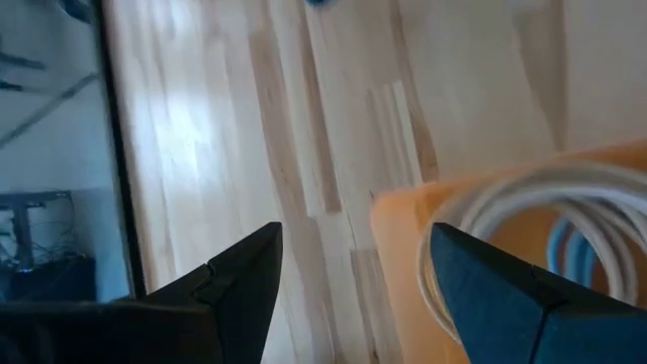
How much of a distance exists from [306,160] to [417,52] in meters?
0.15

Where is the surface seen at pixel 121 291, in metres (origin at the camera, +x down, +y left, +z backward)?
(0.182, 0.349, -0.554)

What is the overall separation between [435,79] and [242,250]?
0.26 meters

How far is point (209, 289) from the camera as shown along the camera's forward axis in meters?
0.06

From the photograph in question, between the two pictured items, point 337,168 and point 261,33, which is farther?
point 261,33

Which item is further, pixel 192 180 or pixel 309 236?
pixel 192 180

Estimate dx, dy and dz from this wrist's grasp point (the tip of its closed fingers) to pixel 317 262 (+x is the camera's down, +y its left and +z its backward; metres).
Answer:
(0.064, 0.019, -0.243)

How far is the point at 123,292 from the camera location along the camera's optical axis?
0.55 metres

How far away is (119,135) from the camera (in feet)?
1.76

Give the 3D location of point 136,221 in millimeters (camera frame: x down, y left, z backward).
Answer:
(59, 304, -523)

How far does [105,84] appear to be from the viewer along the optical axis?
0.56 metres

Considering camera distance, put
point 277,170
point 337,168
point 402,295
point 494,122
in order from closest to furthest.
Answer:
point 494,122, point 402,295, point 337,168, point 277,170

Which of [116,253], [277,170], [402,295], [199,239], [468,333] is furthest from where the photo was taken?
[116,253]

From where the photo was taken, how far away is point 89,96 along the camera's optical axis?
0.57m

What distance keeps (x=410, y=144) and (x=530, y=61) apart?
10.9 centimetres

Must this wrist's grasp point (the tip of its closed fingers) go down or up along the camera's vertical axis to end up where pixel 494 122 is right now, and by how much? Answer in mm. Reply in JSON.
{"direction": "up", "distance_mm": 69}

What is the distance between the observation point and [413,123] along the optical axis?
29.5cm

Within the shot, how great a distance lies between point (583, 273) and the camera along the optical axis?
0.23 metres

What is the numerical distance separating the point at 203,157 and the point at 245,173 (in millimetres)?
78

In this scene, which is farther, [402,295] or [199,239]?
[199,239]

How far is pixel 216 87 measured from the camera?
420 mm

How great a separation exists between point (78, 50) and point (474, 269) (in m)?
0.72

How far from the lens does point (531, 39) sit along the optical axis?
0.808ft

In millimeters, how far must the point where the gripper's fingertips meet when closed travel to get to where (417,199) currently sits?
199

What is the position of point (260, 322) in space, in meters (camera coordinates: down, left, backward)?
(0.035, 0.017, -0.084)

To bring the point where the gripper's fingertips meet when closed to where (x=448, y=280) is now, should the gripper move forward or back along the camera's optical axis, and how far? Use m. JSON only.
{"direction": "back", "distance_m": 0.021}

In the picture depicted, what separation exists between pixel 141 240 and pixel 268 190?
0.28 meters
